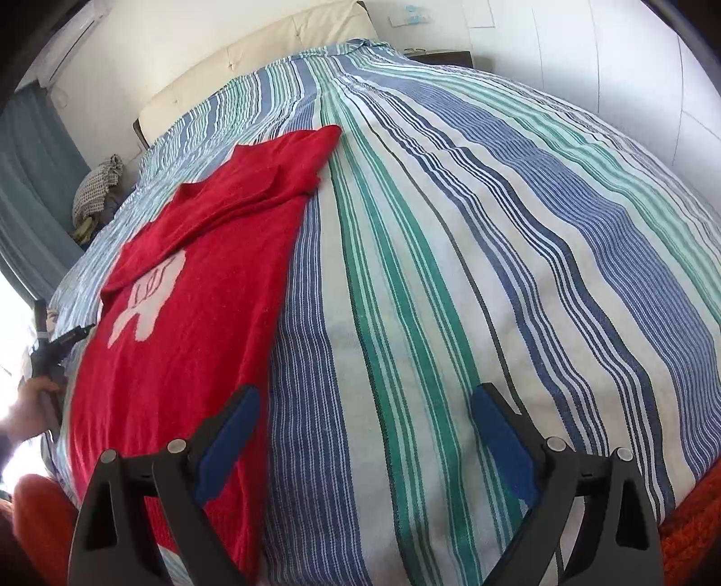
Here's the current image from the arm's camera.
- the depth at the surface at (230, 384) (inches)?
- 5.1 inches
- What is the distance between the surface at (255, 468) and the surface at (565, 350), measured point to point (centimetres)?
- 14.6 centimetres
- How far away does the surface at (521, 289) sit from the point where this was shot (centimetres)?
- 11.8 centimetres
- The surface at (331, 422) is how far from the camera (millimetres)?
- 113 millimetres
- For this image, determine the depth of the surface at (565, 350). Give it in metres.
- 0.096 metres
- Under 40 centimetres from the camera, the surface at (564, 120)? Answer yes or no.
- Yes
